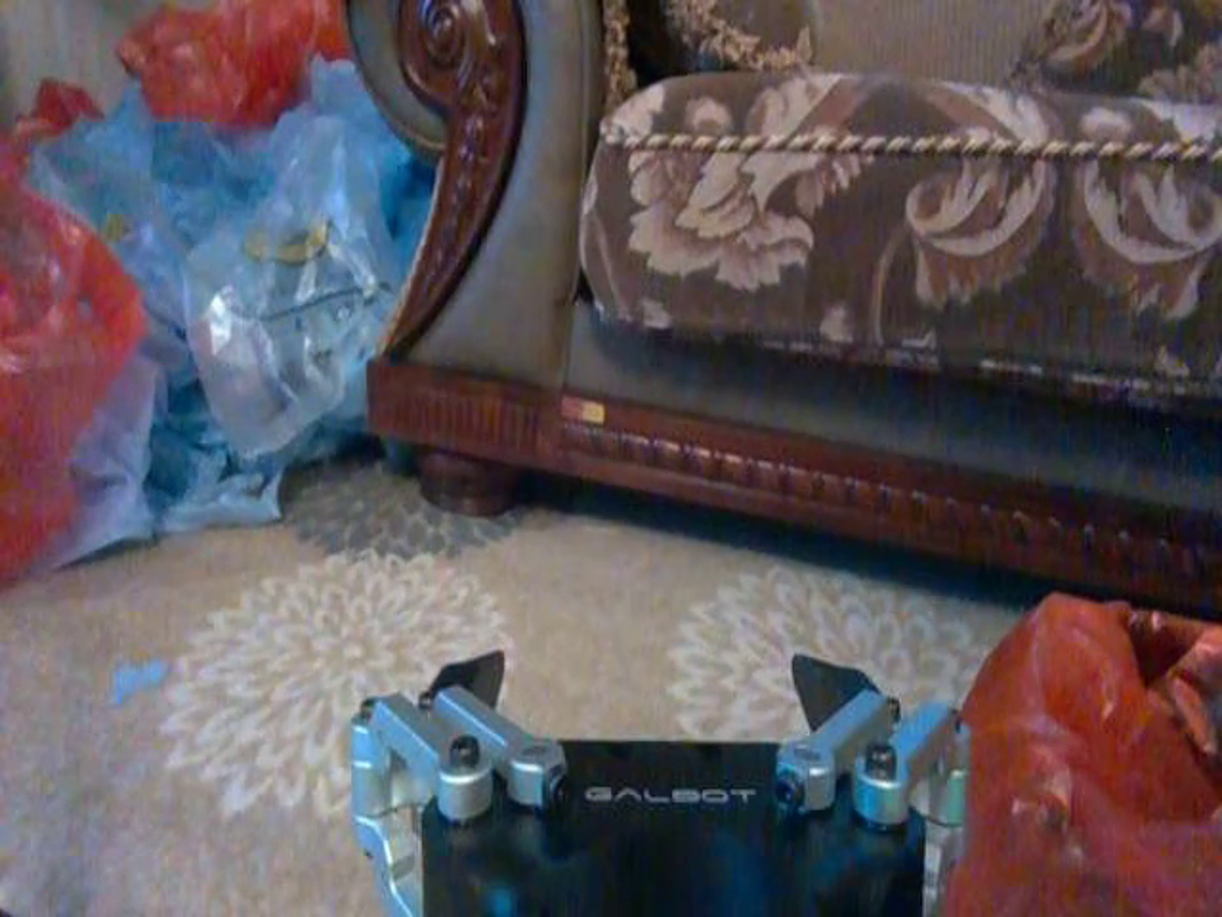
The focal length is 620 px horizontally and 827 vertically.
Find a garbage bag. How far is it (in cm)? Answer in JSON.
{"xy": [226, 65], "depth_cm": 101.2}
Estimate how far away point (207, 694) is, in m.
0.57
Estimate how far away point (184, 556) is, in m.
0.73
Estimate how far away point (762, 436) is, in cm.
77.9
